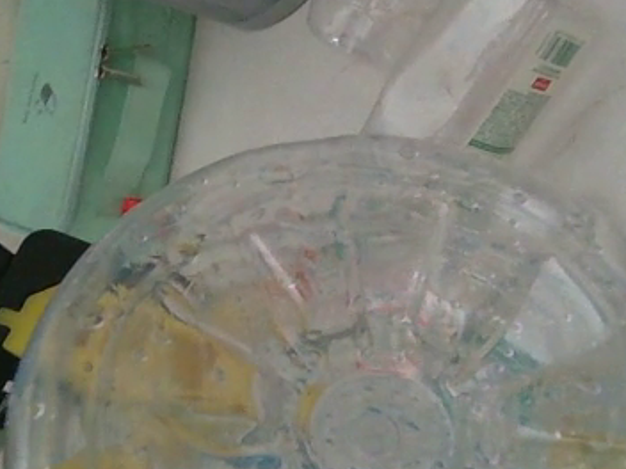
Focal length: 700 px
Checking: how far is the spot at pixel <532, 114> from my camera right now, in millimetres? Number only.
330
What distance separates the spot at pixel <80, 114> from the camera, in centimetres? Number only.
57.7
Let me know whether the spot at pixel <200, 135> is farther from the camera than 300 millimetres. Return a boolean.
true
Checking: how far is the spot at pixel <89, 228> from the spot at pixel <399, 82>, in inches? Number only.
13.8
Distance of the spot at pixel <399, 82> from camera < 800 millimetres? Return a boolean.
true
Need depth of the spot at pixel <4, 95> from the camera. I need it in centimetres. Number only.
75.2
